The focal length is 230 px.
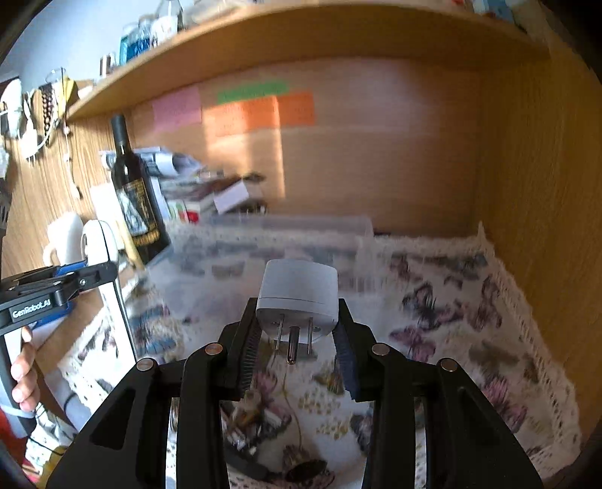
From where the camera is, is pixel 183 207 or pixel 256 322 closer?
pixel 256 322

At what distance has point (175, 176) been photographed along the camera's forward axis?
386 millimetres

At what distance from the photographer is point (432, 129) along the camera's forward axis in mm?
313

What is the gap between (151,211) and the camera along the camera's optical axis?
13.73 inches

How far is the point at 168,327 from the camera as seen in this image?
24.4 cm

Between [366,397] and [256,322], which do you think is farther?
[256,322]

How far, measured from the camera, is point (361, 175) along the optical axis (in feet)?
1.295

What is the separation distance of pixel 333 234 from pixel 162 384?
1.180ft

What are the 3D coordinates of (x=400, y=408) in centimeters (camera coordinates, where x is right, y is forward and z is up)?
(2.9, 4.8, -4.4)

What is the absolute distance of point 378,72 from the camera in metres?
0.286

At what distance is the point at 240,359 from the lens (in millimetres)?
73

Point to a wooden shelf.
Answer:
[301, 34]

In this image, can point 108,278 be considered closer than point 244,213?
Yes

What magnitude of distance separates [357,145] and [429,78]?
0.192m

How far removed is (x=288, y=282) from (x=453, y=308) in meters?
0.244

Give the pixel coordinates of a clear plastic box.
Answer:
[301,233]

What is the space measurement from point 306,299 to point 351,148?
353mm

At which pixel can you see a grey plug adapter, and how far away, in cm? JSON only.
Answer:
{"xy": [297, 293], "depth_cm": 10.0}

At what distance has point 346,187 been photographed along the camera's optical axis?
0.413 metres

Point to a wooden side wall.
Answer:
(534, 187)

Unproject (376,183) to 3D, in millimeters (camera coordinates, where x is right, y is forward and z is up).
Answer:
(147, 394, 120)
